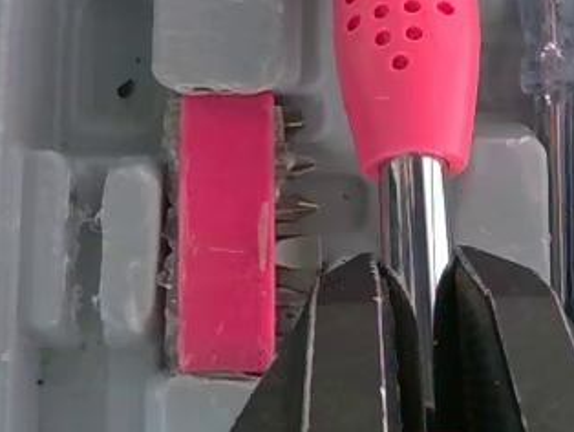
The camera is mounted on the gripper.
<question>Roughly how far is the surface at (496, 306) from the pink bit strip at pixel (227, 233) in the actual scene? No need to be exact.</question>
<answer>about 2in</answer>
<question>which one closer to camera, the pink bit strip at pixel (227, 233) or the surface at (496, 394)?</question>
<answer>the surface at (496, 394)</answer>
<question>In terms of distance to the camera, which is greater: the surface at (26, 288) or the surface at (496, 306)?</question>
<answer>the surface at (26, 288)</answer>
<question>Which is at a greater distance from the camera, the surface at (53, 253) or the surface at (534, 361)?</question>
<answer>the surface at (53, 253)</answer>
